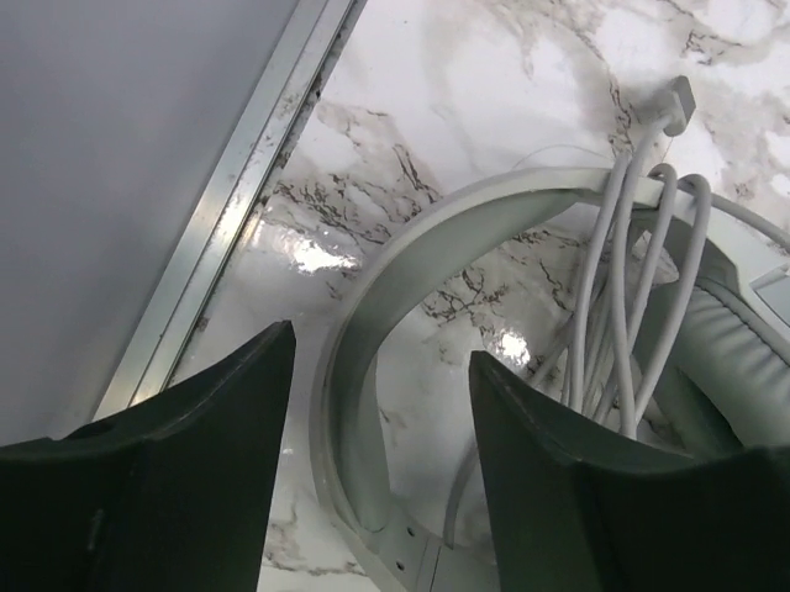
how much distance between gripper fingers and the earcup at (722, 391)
~10.7 centimeters.
